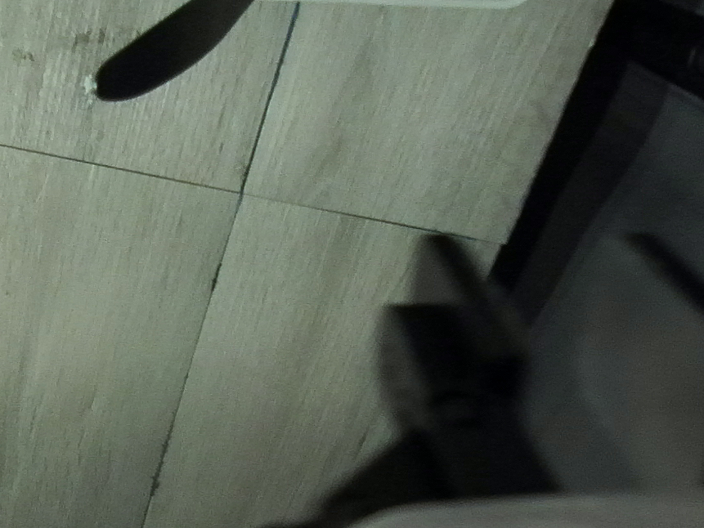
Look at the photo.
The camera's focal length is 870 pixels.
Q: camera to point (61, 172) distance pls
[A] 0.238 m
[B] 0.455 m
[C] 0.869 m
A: B
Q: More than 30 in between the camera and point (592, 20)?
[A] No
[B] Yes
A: A
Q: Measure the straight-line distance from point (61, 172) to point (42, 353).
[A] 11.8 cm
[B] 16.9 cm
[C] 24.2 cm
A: A
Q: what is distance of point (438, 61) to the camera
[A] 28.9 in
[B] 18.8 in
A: B
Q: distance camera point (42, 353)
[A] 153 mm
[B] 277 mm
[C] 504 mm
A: C
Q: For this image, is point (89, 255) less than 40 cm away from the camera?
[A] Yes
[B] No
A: B
